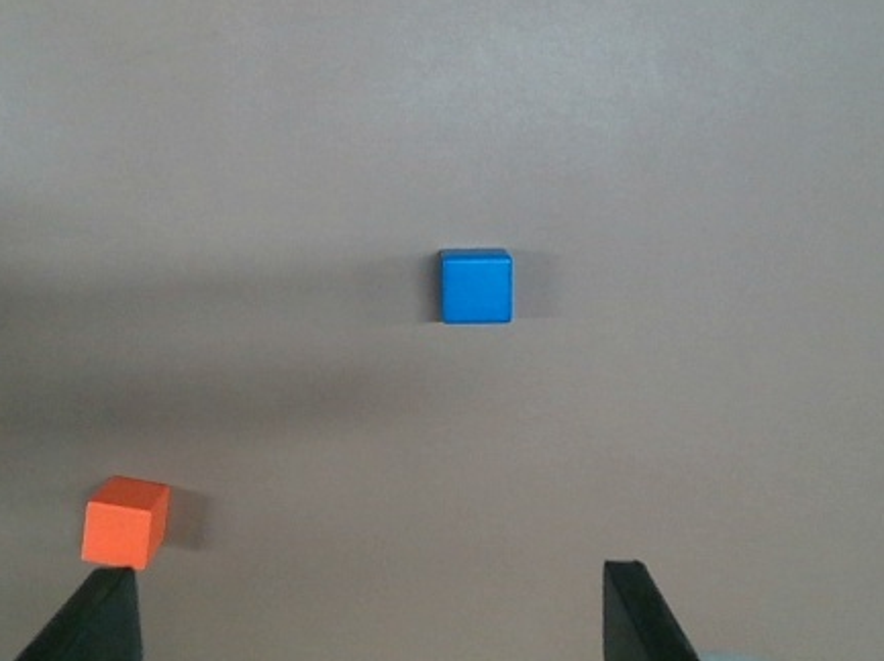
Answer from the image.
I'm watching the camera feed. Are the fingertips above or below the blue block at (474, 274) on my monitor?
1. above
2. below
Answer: 2. below
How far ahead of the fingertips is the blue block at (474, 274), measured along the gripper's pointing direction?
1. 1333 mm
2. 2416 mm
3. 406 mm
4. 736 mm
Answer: 3. 406 mm
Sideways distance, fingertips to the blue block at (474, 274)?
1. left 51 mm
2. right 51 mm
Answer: 2. right 51 mm
